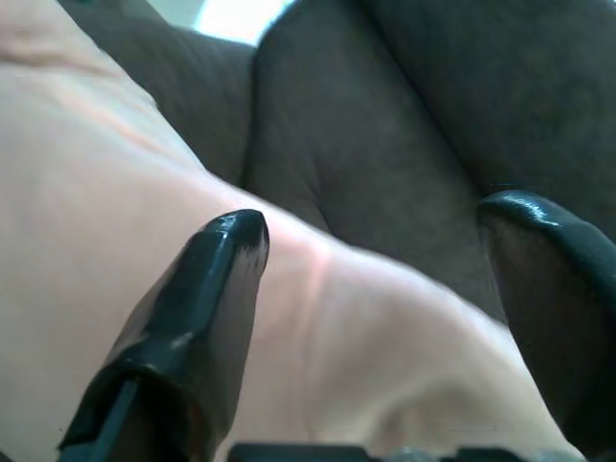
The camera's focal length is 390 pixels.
### What's the 3D distance the surface at 510,218 to the surface at 577,293, in centimeters? Roughly is fine. Format: JSON
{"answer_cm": 2}

### The surface at 510,218 — depth, in centimeters? Roughly is fine. Format: JSON
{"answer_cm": 8}

### I want to know how far the surface at 577,293 is from the camera. I need it in centimeters. Roughly is fine. Format: JSON
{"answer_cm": 6}

### How far back is the surface at 428,74 relative to the surface at 215,226, as seen by the camera, in centimeters? Roughly is fine. Format: JSON
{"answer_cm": 41}

